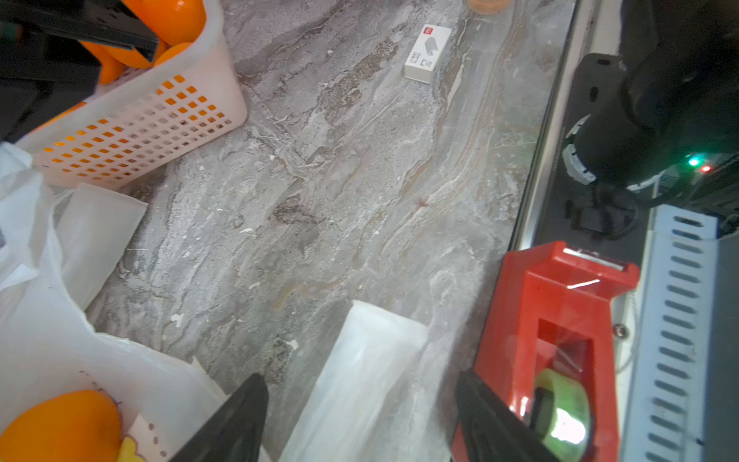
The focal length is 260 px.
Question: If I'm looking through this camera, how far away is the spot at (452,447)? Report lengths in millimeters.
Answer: about 188 mm

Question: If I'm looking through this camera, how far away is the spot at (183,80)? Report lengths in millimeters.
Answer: about 210 mm

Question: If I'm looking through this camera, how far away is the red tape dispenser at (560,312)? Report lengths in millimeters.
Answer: about 159 mm

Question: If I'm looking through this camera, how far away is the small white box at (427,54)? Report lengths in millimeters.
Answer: about 273 mm

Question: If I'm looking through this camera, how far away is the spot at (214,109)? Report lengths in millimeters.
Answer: about 251 mm

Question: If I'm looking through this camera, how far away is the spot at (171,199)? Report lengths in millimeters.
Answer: about 287 mm

